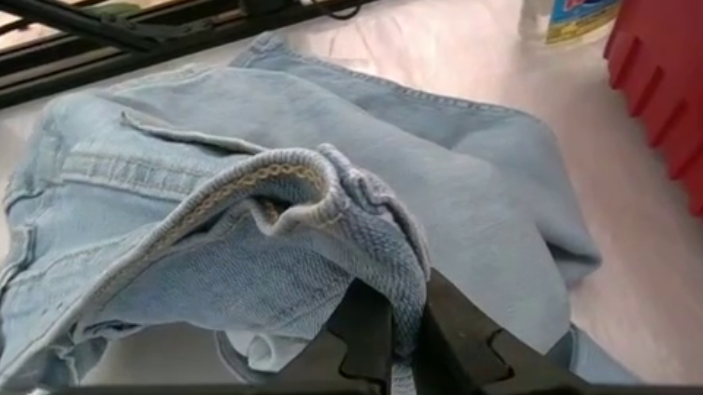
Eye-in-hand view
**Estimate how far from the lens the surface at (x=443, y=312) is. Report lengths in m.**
0.079

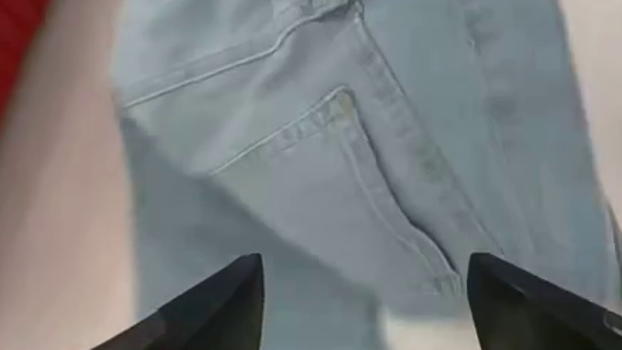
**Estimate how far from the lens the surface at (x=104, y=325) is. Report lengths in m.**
0.397

